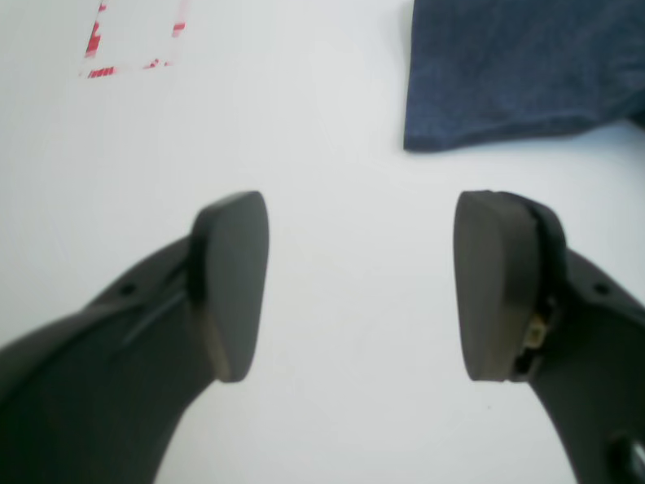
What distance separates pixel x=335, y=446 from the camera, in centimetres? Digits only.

19.7

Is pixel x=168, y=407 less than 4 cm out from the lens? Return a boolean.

False

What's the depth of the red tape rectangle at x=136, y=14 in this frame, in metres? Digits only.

0.396

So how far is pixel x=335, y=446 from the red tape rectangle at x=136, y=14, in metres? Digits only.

0.383

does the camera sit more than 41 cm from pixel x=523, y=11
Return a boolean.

False

